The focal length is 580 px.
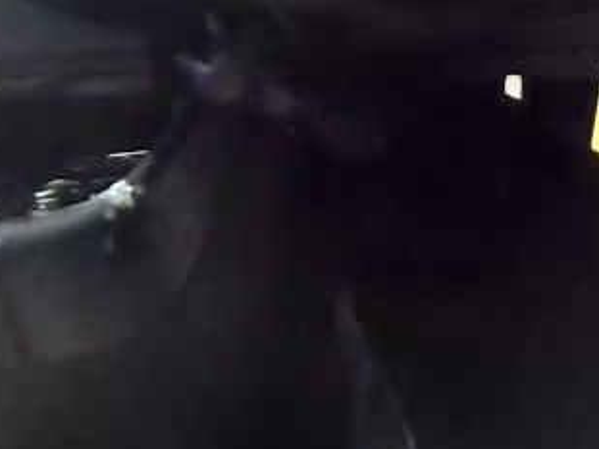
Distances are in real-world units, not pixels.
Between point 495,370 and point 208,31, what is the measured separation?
5.0 cm

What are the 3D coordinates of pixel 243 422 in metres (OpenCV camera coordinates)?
(-0.006, 0.021, 0.064)

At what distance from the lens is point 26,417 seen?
0.200 feet

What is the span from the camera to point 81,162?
67 millimetres

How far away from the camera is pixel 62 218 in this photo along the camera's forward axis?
5.3 centimetres

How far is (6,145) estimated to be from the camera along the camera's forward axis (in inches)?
2.69

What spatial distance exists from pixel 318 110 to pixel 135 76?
0.022 m

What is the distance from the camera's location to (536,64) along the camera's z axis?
0.237 feet

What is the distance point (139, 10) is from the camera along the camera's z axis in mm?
63

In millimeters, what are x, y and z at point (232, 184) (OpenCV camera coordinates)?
(-7, -4, 63)

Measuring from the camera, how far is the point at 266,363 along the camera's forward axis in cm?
6.5

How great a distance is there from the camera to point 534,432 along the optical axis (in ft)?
0.203

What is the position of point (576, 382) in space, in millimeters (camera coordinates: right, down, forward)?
(32, 18, 65)

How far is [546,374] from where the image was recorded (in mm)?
66

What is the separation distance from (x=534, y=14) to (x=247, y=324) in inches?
1.88

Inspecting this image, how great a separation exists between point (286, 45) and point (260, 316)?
0.031m

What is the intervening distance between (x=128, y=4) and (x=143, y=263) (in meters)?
0.028
